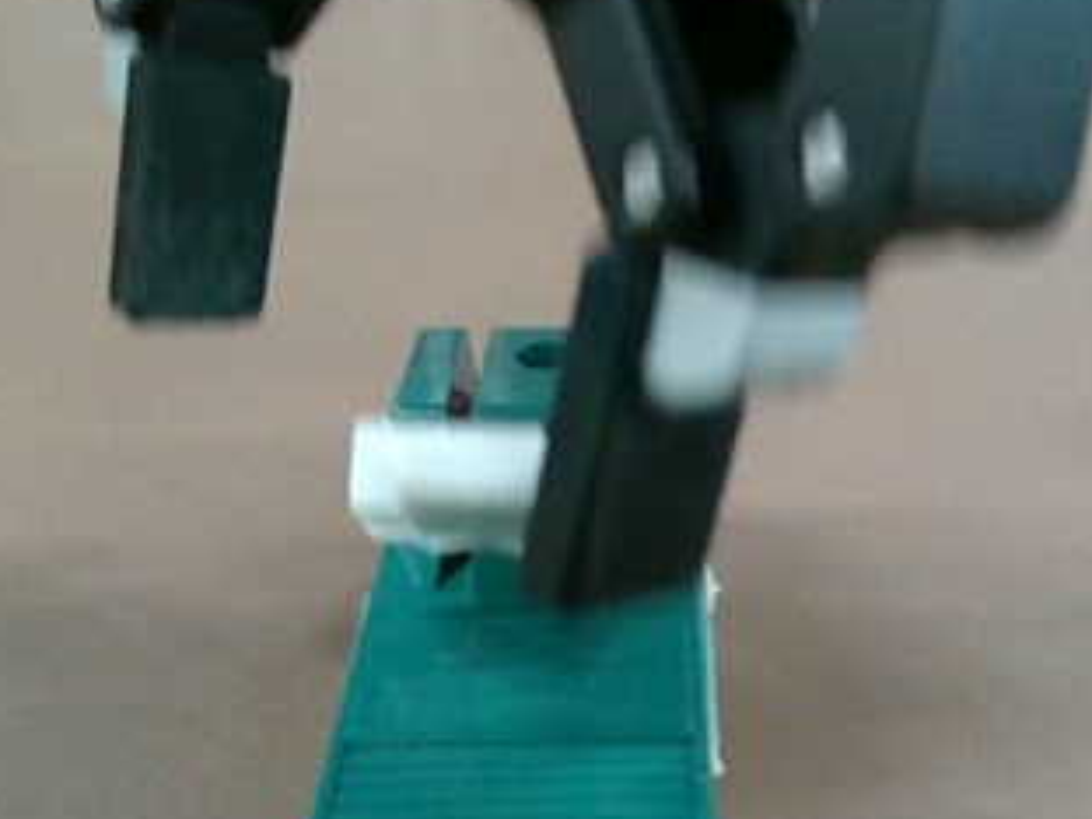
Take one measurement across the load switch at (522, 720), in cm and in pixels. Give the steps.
Physical size ~ 4.2 cm
Edges: (338, 726), (716, 715)
Apparent size = sqrt((716 - 338)**2 + (726 - 715)**2) = 378 px
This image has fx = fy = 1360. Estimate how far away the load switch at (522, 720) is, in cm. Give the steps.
Distance = focal length * physical size / apparent size = 1360 * 4.2 / 378 = 15.1 cm
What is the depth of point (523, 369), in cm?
19.2
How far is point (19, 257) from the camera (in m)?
0.351
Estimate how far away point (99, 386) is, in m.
0.289
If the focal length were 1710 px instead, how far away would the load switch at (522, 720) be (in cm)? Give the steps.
Distance = focal length * physical size / apparent size = 1710 * 4.2 / 378 = 19.0 cm
